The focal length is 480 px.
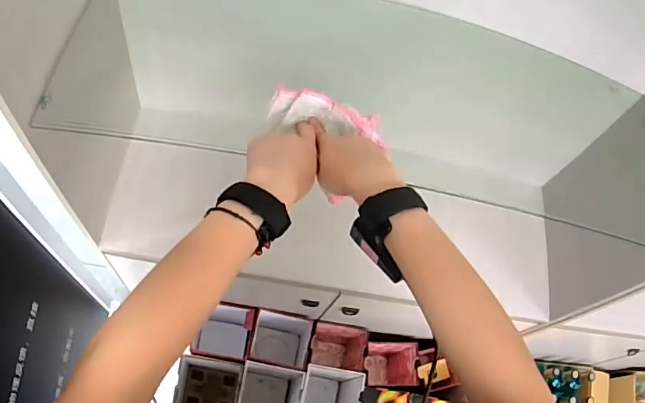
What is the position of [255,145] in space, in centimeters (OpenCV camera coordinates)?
(-6.4, -5.4, 46.1)

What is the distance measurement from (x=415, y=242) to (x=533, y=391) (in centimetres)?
14.7

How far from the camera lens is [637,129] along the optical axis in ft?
2.63

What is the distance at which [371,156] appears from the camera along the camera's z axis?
1.442 feet

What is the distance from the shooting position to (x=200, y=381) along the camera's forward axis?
127.7 centimetres

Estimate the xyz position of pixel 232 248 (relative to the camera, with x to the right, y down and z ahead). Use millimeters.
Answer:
(-67, 35, 355)

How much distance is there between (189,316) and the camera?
312 millimetres

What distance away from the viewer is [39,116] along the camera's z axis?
52.4cm

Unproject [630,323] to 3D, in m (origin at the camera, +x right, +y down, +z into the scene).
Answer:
(0.767, 0.267, 0.975)

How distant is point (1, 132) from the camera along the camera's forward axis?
17.54 inches

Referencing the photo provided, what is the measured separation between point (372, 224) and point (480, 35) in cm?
51.0

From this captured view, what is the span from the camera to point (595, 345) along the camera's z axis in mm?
1303

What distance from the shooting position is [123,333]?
0.27m

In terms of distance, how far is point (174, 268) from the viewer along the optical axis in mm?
326
